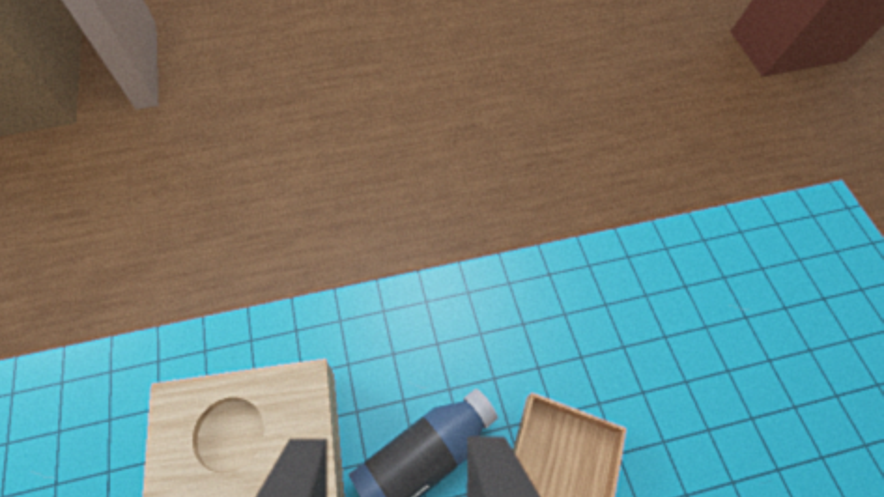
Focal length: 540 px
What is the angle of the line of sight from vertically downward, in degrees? About 25 deg
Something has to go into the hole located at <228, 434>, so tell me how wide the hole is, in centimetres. About 5 cm
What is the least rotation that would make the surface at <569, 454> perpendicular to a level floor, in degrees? About 90 deg
